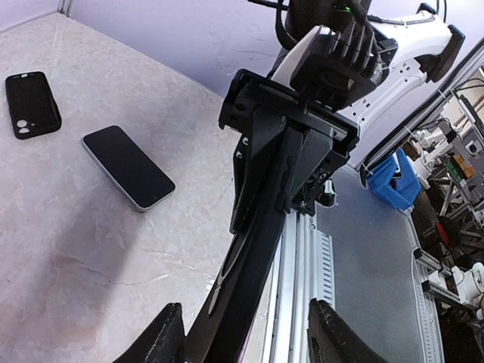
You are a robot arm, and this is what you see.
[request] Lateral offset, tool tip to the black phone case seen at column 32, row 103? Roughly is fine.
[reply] That's 32 centimeters to the left.
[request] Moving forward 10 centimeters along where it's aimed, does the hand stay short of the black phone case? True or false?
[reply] true
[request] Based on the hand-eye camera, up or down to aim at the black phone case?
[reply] That's a move up.
